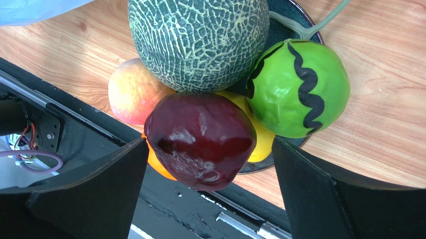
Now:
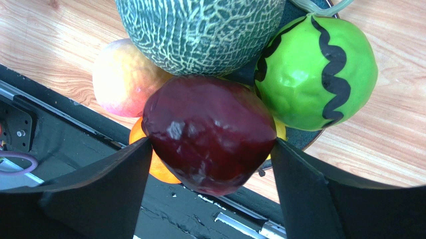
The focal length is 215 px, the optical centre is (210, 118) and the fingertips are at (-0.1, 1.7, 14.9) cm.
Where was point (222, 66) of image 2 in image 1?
[215, 87]
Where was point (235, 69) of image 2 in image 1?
[228, 87]
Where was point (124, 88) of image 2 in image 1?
[131, 101]
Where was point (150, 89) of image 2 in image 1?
[153, 100]
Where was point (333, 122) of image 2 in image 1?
[315, 130]
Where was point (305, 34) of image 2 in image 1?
[282, 58]
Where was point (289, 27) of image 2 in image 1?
[270, 52]
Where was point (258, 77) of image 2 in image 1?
[248, 95]
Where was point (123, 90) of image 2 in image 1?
[131, 103]
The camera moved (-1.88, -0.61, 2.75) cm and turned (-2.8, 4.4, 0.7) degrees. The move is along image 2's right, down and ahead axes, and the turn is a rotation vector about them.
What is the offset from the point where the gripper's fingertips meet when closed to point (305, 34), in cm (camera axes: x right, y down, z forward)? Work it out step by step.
Match in image 1: (282, 58)
Lens distortion: small
Without the rotation = (282, 58) rotated by (2.8, -4.4, -0.7) degrees = (264, 47)
Shift in x = 264 - 305 = -41 px
Pixels from centre = 264 - 210 = 54 px
Depth = (focal length · move right - pixels from centre · move ahead) / shift = (215 · (-1.88) - 54 · 2.75) / (-41) = (-404.2 - 148.5) / (-41) = -552.7 / (-41) = 13.5 cm
Right of the camera = (x - centre x) · depth / focal length = (305 - 210) · 13.5 / 215 = 6.0 cm
Down from the camera = (y - centre y) · depth / focal length = (34 - 118) · 13.5 / 215 = -5.3 cm
Offset = (right, down, depth) - fingertips = (6.0, -5.3, 13.5) - (-0.1, 1.7, 14.9) = (6.1, -7.0, -1.4) cm
Would the fingertips close on that exact spot? no
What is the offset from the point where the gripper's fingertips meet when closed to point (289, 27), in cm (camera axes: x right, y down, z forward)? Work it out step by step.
Match in image 1: (270, 52)
Lens distortion: small
Without the rotation = (270, 52) rotated by (2.8, -4.4, -0.7) degrees = (252, 41)
Shift in x = 252 - 289 = -37 px
Pixels from centre = 252 - 210 = 42 px
Depth = (focal length · move right - pixels from centre · move ahead) / shift = (215 · (-1.88) - 42 · 2.75) / (-37) = (-404.2 - 115.5) / (-37) = -519.7 / (-37) = 14.0 cm
Right of the camera = (x - centre x) · depth / focal length = (289 - 210) · 14.0 / 215 = 5.1 cm
Down from the camera = (y - centre y) · depth / focal length = (27 - 118) · 14.0 / 215 = -5.9 cm
Offset = (right, down, depth) - fingertips = (5.1, -5.9, 14.0) - (-0.1, 1.7, 14.9) = (5.2, -7.6, -0.9) cm
Would the fingertips close on that exact spot? no
